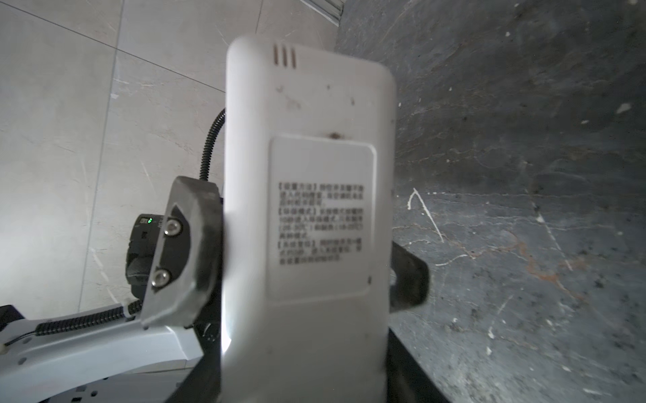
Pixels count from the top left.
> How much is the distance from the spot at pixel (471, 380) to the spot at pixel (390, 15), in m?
~0.471 meters.
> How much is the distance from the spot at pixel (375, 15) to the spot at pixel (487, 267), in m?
~0.434 meters.
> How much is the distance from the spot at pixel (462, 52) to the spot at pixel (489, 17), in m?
~0.032 meters.
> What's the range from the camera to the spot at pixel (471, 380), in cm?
~19.1 centimeters.
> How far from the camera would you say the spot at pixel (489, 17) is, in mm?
~231 millimeters.
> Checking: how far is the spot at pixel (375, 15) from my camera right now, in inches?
~16.3 inches.
